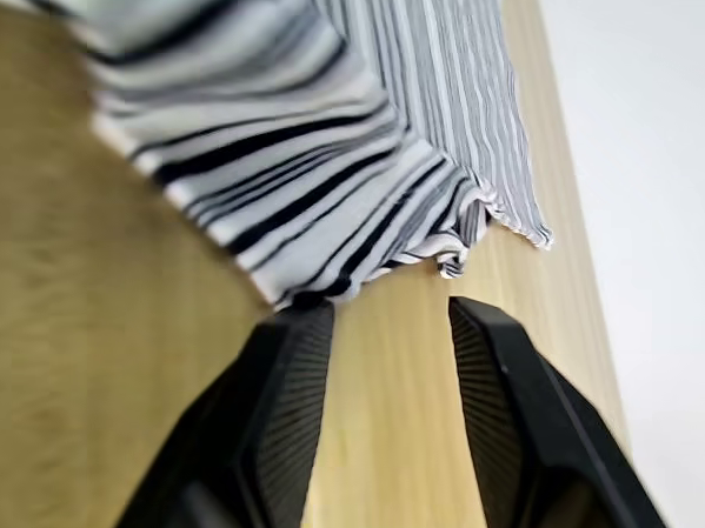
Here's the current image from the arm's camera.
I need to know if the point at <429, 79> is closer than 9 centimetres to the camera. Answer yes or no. no
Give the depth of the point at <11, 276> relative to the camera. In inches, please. about 3.0 inches
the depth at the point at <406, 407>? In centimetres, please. about 14.8 centimetres
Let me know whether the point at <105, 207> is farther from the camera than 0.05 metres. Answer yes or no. yes
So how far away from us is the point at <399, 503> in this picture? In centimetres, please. about 13.5 centimetres
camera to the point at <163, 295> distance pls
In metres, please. about 0.089 metres
